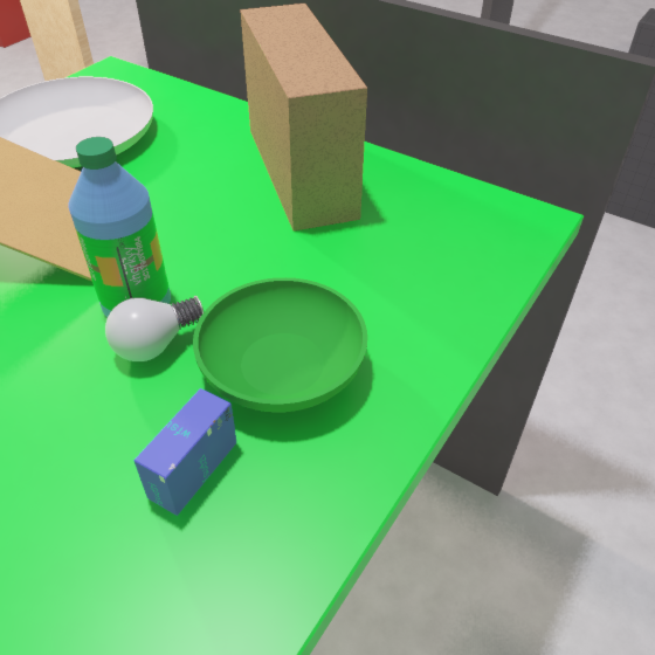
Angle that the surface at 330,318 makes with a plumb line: 47°
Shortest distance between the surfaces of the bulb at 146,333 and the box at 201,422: 3 in
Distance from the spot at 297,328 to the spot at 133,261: 6 in
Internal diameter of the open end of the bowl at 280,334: 6 in
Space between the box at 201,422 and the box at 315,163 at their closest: 11 in
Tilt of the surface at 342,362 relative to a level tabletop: 34°
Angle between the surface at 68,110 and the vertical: 89°
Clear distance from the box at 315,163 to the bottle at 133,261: 6 in
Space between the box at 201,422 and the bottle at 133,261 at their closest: 6 in
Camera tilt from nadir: 44°
